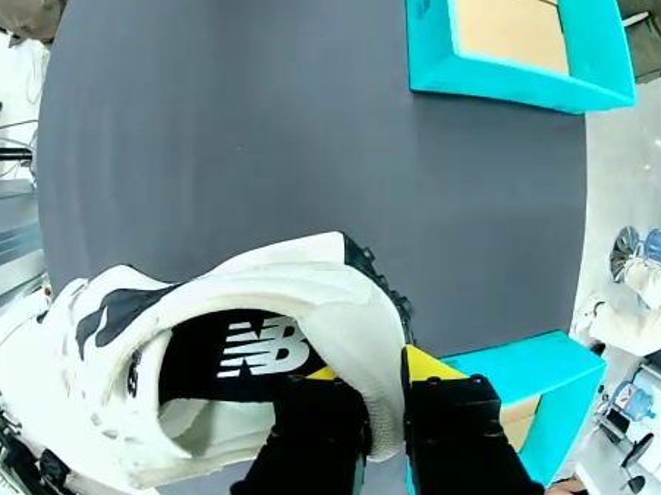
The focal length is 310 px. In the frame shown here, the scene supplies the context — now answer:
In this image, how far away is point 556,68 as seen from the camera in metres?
0.33

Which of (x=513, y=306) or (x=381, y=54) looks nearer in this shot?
(x=381, y=54)

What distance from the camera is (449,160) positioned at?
37.3cm

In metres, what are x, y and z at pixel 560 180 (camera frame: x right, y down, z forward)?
(0.361, -0.106, 0.381)

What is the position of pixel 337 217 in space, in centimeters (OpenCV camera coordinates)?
(0.9, -3.8, 38.8)

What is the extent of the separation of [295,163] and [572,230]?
456 millimetres

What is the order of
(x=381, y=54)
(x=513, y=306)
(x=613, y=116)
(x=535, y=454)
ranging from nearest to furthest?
1. (x=381, y=54)
2. (x=513, y=306)
3. (x=535, y=454)
4. (x=613, y=116)

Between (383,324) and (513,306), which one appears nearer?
(383,324)

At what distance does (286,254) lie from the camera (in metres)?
0.15

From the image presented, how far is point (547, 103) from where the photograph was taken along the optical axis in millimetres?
327

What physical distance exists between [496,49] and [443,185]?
231 mm

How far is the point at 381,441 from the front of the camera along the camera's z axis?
84 millimetres

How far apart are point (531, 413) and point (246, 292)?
0.68 meters

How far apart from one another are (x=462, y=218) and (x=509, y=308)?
17.7cm

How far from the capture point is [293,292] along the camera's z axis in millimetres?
99

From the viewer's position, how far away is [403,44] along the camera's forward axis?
1.104 feet

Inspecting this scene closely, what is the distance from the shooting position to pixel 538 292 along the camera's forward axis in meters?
0.42

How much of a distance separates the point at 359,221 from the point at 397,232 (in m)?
0.05

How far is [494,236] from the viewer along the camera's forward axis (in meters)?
0.40

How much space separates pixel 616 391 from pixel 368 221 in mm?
2929

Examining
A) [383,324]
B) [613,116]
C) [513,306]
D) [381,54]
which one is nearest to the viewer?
[383,324]

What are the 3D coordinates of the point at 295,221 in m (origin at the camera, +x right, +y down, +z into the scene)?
(-0.045, -0.032, 0.387)
